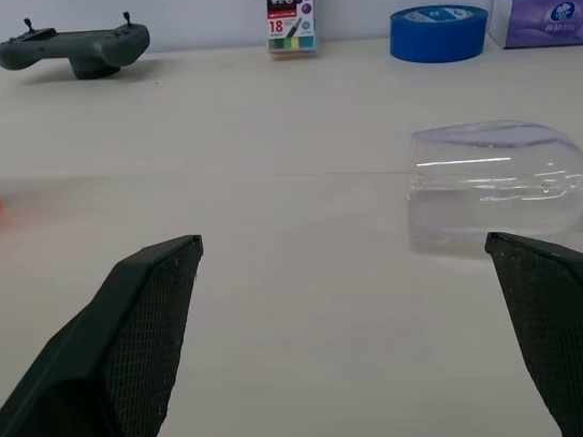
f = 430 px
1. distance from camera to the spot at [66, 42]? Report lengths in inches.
21.6
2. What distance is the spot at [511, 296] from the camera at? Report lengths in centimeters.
9.2
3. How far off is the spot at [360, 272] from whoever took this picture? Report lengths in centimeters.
23.1
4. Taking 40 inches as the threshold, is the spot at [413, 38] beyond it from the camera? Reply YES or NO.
NO
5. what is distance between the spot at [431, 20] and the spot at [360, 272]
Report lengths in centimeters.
43.5
